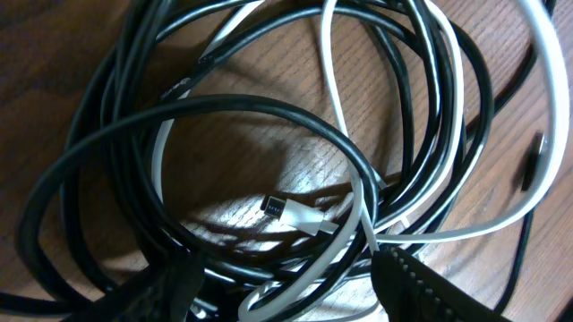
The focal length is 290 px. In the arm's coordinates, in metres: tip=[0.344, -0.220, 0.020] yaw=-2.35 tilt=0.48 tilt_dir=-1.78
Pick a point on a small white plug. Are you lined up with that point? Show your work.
Small white plug: at (286, 210)
Where the gripper would land: (258, 229)
Error right in the image ~ 0.011 m
Error up in the image ~ 0.008 m
Image right, in the arm's axes = (cos(yaw), sin(yaw)) = (cos(-2.35), sin(-2.35)) = (-0.703, -0.711)
Image up, in the arm's axes = (-sin(yaw), cos(yaw)) = (0.711, -0.703)
Move = error right * image right + error up * image up = 0.011 * (-0.703, -0.711) + 0.008 * (0.711, -0.703) = (-0.002, -0.013) m
Goal = tip + move = (0.344, -0.220) + (-0.002, -0.013) = (0.342, -0.233) m
Distance to move = sqrt((-0.002)**2 + (-0.013)**2) = 0.013 m
Lined up (within 0.02 m)? 0.013 < 0.02, so yes
